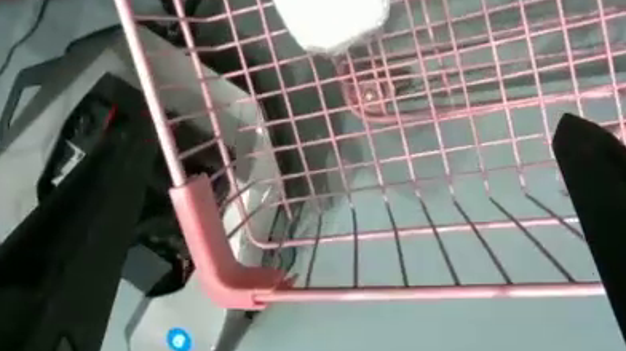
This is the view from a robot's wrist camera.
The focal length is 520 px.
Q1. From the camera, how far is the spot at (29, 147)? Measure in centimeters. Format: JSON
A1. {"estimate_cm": 94.3}

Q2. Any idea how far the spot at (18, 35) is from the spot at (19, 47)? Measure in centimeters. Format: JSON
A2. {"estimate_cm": 2.5}

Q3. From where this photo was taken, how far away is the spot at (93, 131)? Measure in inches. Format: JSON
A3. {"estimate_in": 36.9}

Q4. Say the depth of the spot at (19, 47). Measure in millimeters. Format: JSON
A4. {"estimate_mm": 1150}

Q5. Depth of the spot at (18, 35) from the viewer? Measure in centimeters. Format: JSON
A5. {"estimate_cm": 114.1}

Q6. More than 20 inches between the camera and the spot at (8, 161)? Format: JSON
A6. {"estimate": true}

